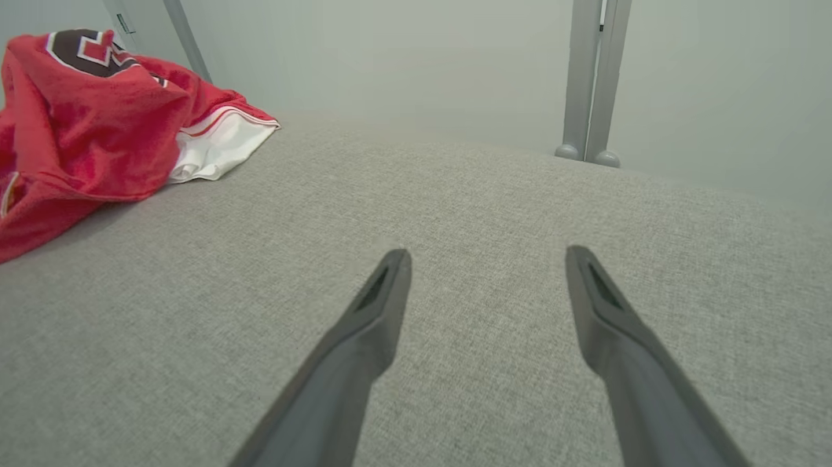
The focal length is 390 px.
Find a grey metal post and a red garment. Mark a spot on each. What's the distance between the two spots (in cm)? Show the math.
Grey metal post: pixel (188, 46), depth ≈ 98.6 cm
Red garment: pixel (101, 105), depth ≈ 26.0 cm
Offset in the image plane ≈ 62.7 cm
Depth offset = 98.6 - 26.0 = 72.6 cm
Distance = sqrt(offset in the image plane^2 + depth offset^2) = sqrt(62.7^2 + 72.6^2) = 95.9 cm
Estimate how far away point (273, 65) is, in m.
0.879
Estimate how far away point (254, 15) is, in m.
0.824
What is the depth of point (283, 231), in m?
0.243
